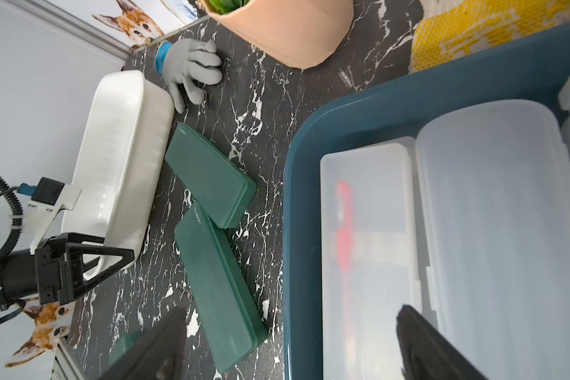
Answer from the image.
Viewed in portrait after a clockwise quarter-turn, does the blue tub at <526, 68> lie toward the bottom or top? bottom
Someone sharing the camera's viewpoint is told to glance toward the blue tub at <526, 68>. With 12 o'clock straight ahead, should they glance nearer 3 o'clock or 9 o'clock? 3 o'clock
